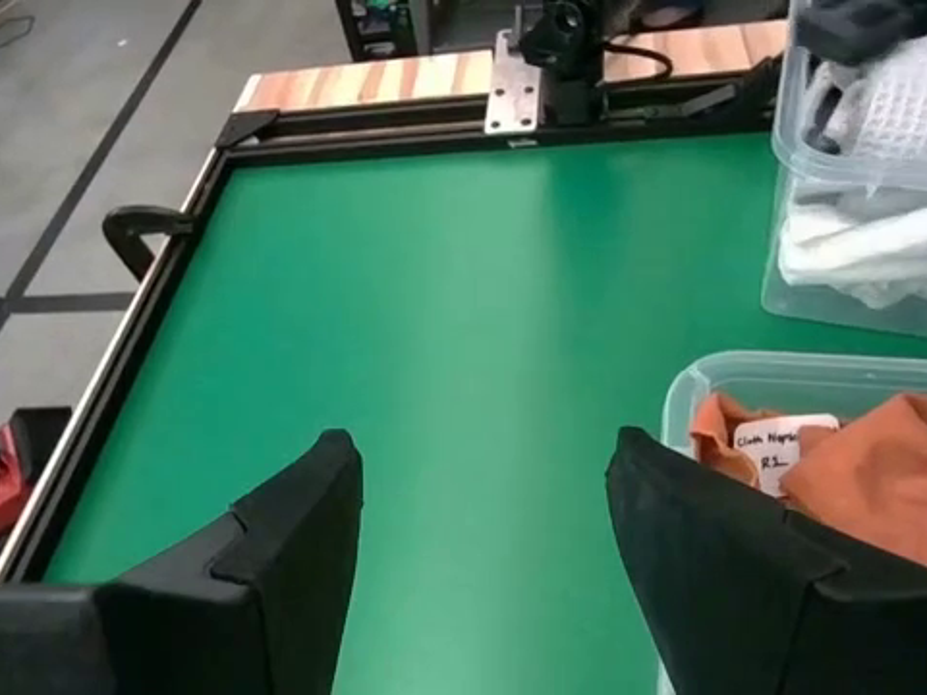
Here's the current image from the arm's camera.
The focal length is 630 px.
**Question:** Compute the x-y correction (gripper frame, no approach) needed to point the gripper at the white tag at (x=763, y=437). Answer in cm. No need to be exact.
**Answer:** right: 13 centimeters; down: 7 centimeters

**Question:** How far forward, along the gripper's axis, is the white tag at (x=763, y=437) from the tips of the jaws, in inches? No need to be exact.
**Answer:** around 5 inches

